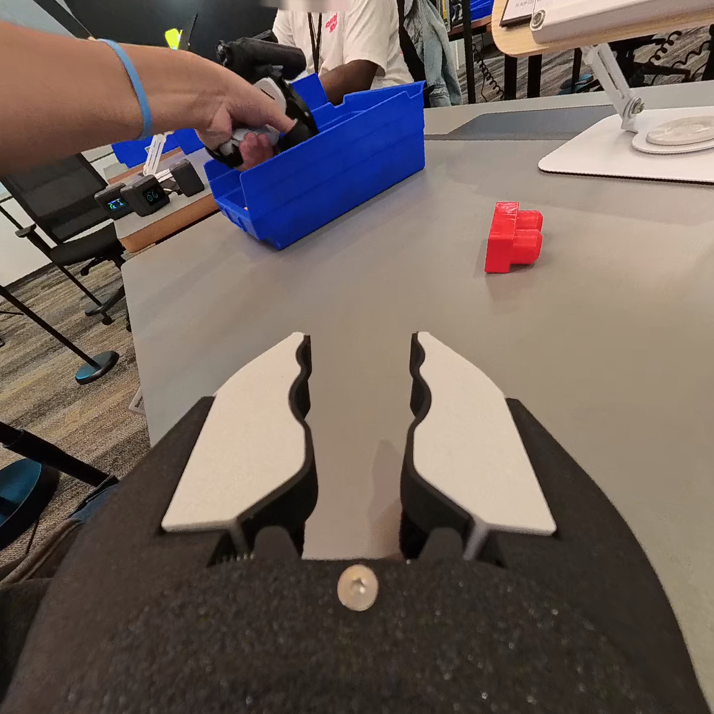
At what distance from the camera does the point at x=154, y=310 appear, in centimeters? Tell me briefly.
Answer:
The point at x=154, y=310 sits 44.0 cm from the camera.
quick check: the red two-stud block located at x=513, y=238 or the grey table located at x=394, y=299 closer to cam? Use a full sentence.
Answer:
Checking the red two-stud block located at x=513, y=238 against the grey table located at x=394, y=299, the one with less depth is the red two-stud block.
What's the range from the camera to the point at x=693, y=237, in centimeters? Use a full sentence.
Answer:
Relative to the camera, the point at x=693, y=237 sits at a depth of 23.6 cm.
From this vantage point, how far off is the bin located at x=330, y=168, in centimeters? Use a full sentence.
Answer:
From the viewpoint of this photo, the bin located at x=330, y=168 is 42.6 cm away.
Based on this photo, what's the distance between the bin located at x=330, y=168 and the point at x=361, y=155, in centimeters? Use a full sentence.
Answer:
The direct distance between the bin located at x=330, y=168 and the point at x=361, y=155 works out to 4.9 cm.
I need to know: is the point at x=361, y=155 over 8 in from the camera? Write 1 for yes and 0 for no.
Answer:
1
